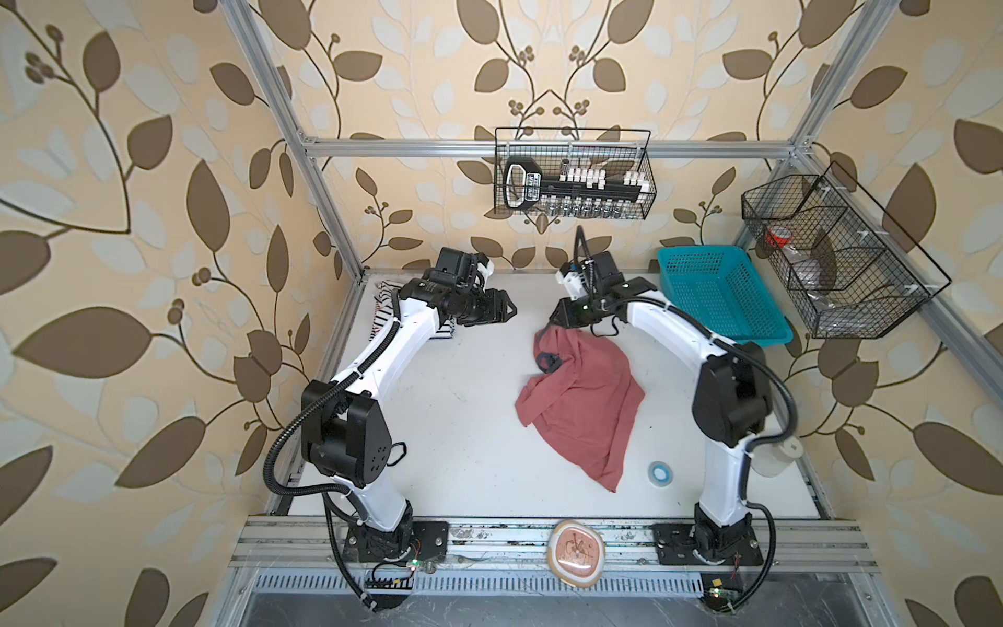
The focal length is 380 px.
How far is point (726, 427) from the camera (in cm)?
52.9
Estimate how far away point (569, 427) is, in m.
0.91
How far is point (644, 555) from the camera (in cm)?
74.4
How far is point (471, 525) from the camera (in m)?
0.79
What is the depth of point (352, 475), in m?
0.47
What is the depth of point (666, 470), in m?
0.84
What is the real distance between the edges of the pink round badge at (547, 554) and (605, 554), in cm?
10.8
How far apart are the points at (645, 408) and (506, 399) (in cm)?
33.8
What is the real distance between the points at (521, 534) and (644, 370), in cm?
49.1
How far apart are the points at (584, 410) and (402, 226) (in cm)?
72.4
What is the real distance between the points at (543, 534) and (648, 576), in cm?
20.7
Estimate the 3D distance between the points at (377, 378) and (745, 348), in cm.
50.0
